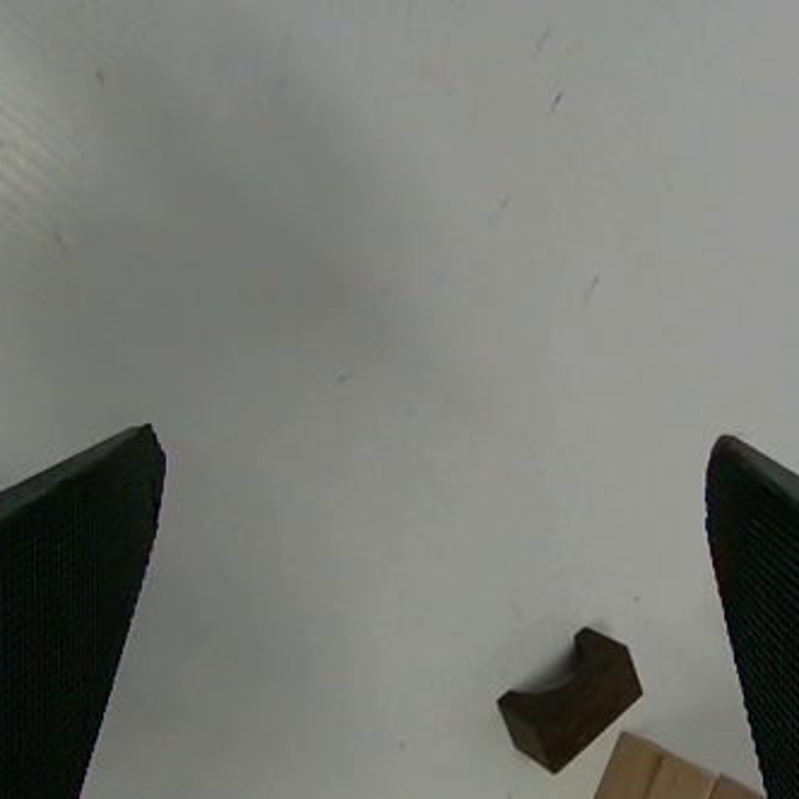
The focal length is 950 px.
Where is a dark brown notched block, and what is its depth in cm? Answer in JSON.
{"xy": [552, 723], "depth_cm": 41.4}
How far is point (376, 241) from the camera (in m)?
0.381
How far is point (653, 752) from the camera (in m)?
0.463
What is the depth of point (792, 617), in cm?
10.8
